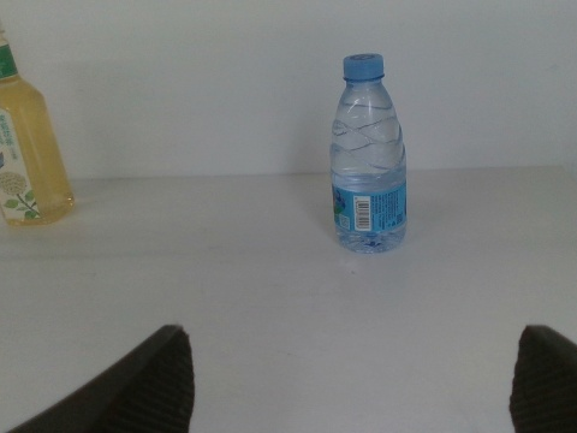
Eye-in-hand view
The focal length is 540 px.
the spot at pixel x=278, y=90 depth value (mm):
617
closer to viewer the spot at pixel x=551, y=171 vs the spot at pixel x=463, y=411:
spot at pixel x=463, y=411
the spot at pixel x=182, y=160 or the spot at pixel x=573, y=90 in front:
spot at pixel x=573, y=90
depth reading for the spot at pixel x=308, y=256 (mm):
491
